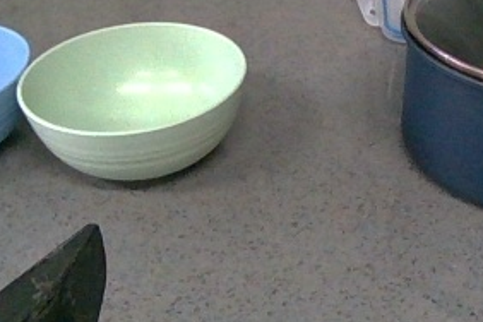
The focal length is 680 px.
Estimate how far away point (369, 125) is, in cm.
45.9
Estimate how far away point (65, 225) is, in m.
0.38
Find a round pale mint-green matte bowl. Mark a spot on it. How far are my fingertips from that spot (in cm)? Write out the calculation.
Where the fingertips would meet: pixel (369, 243), depth: about 10.0 cm
Round pale mint-green matte bowl: pixel (134, 100), depth: about 46.5 cm
Forward = object depth - fingertip depth = 46.5 - 10.0 = 36.5 cm
Right of the fingertips: about -13.2 cm
Down from the fingertips: about -1.5 cm
Total distance = sqrt(forward^2 + right^2 + down^2) = sqrt(36.5^2 + (-13.2)^2 + (-1.5)^2) = 38.8 cm
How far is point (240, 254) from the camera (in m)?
0.36
